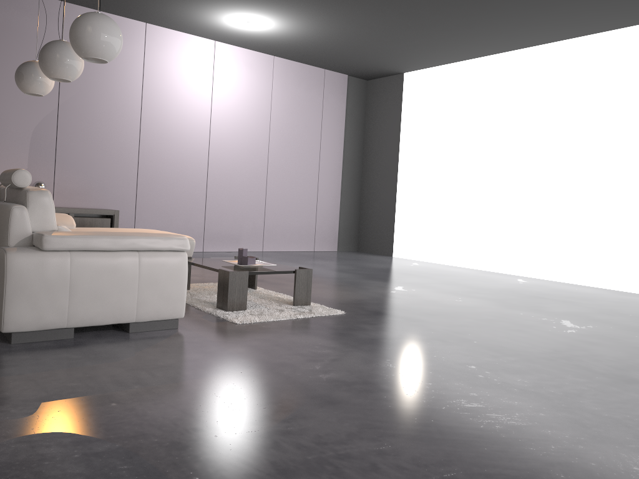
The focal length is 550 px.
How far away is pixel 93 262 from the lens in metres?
2.84

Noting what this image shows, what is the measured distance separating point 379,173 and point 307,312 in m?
5.79

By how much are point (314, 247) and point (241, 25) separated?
3.72 meters

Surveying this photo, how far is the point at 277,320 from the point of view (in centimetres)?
356

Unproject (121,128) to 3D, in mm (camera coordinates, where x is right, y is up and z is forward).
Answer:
(-2527, 1076, 7071)

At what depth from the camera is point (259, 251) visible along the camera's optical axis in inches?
333

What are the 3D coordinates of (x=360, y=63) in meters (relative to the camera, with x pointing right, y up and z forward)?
(0.64, 2.31, 8.60)

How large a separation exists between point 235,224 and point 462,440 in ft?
21.5

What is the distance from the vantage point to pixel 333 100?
9201 millimetres

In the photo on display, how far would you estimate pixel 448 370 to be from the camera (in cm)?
265

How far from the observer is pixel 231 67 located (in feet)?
26.2

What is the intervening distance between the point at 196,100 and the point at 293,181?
6.54ft

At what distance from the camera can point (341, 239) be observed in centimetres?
948

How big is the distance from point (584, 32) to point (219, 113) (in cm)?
483

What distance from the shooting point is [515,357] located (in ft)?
9.81

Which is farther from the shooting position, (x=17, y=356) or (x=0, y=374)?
(x=17, y=356)

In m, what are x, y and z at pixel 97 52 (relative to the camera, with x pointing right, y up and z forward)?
(-1.32, 0.96, 3.30)

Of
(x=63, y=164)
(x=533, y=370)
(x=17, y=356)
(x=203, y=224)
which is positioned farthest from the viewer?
(x=203, y=224)

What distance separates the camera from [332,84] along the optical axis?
917cm

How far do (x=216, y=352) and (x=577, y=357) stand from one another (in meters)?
1.98

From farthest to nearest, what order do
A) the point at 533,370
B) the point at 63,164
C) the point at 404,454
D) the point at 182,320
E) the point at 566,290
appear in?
the point at 63,164 > the point at 566,290 > the point at 182,320 > the point at 533,370 > the point at 404,454

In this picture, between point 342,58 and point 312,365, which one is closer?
point 312,365

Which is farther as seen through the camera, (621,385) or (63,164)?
(63,164)
